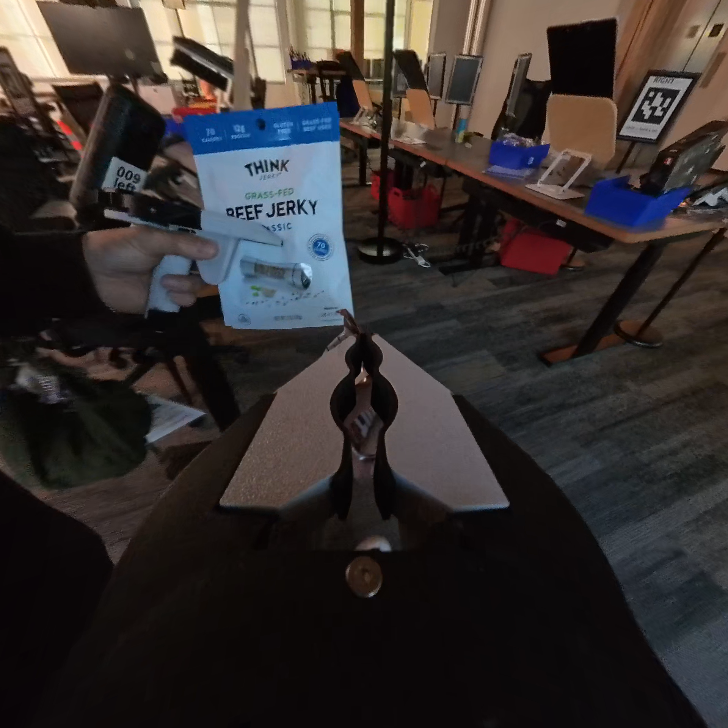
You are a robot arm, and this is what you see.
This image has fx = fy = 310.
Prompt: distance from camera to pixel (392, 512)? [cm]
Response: 7.5 centimetres

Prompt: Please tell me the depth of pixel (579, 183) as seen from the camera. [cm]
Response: 147.9 centimetres

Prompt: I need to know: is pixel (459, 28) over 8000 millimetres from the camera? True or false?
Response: false

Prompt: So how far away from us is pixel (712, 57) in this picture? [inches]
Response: 158.7 inches

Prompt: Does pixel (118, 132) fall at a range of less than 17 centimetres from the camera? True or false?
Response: false

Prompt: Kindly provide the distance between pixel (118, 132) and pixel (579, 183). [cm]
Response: 187.4 centimetres

